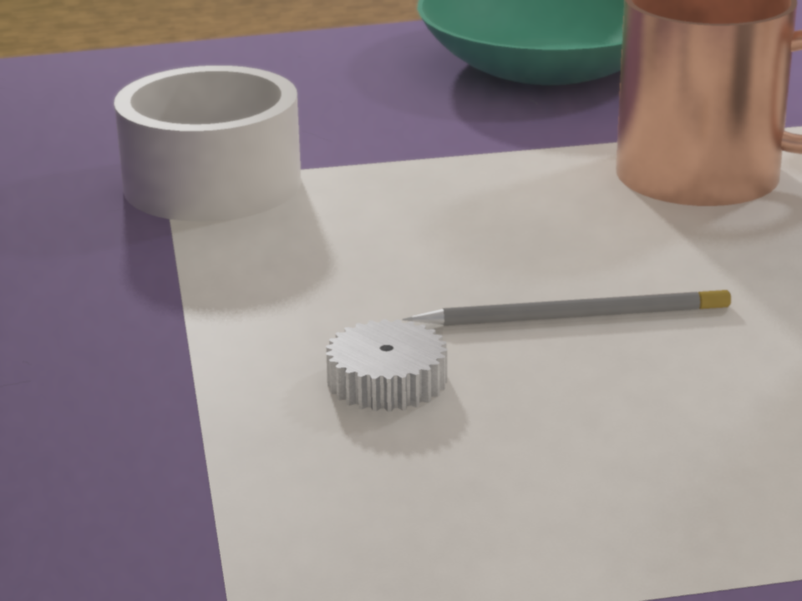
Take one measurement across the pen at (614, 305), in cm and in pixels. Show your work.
Physical size ≈ 14.4 cm
Opposite edges: (402, 319), (731, 298)
Size in pixels = √((731 − 402)² + (319 − 298)²) = 330 px
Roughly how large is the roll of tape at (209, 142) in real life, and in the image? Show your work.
Physical size ≈ 8.9 cm
Opposite edges: (119, 147), (298, 139)
Size in pixels = √((298 − 119)² + (147 − 139)²) = 179 px
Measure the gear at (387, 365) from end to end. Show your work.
Physical size ≈ 4.8 cm
Opposite edges: (327, 365), (447, 365)
Size in pixels = 447 − 327 = 120 px
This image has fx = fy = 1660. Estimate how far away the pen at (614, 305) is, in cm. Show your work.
Distance = focal length × physical size / size in pixels = 1660 × 14.4 / 330 = 72.4 cm
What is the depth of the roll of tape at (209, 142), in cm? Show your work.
Distance = focal length × physical size / size in pixels = 1660 × 8.9 / 179 = 82.5 cm
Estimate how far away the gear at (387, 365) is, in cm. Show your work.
Distance = focal length × physical size / size in pixels = 1660 × 4.8 / 120 = 66.4 cm
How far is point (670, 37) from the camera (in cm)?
79.0
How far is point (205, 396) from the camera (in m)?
0.668
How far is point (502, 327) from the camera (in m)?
0.715
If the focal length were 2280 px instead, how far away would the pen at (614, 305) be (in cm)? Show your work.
Distance = focal length × physical size / size in pixels = 2280 × 14.4 / 330 = 99.5 cm
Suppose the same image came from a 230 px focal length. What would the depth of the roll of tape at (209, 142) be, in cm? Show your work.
Distance = focal length × physical size / size in pixels = 230 × 8.9 / 179 = 11.4 cm
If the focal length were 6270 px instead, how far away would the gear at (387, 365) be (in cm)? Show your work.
Distance = focal length × physical size / size in pixels = 6270 × 4.8 / 120 = 250.8 cm
